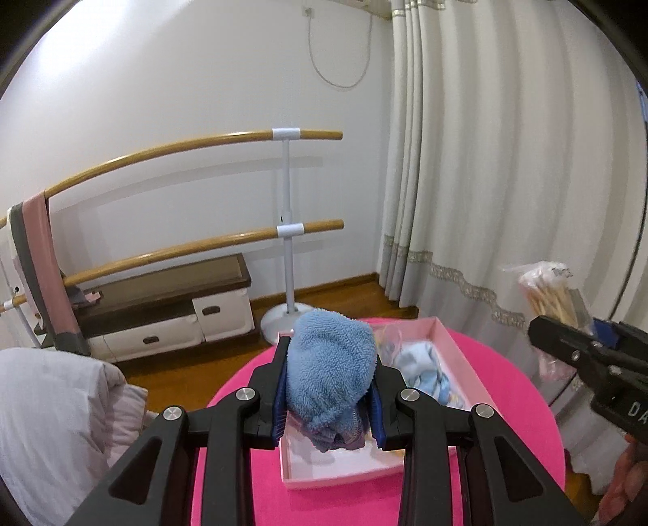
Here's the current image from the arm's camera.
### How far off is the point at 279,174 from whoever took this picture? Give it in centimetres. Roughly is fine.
142 cm

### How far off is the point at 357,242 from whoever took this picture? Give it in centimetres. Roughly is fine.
193 cm

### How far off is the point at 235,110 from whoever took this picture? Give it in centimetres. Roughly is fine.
113 cm

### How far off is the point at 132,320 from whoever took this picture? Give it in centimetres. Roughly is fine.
109 cm

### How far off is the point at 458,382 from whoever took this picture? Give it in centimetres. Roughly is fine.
38 cm

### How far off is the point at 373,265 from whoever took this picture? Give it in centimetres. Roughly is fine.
210 cm

